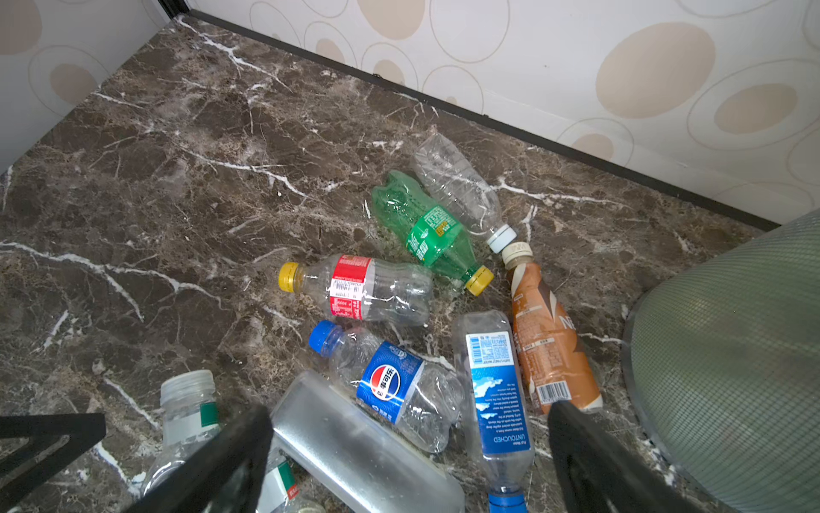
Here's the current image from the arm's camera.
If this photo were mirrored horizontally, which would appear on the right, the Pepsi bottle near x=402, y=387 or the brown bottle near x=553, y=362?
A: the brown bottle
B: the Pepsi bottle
B
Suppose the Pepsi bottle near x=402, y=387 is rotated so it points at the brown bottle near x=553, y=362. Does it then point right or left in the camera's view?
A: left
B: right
B
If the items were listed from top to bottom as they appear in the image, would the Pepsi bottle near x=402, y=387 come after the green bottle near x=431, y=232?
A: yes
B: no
A
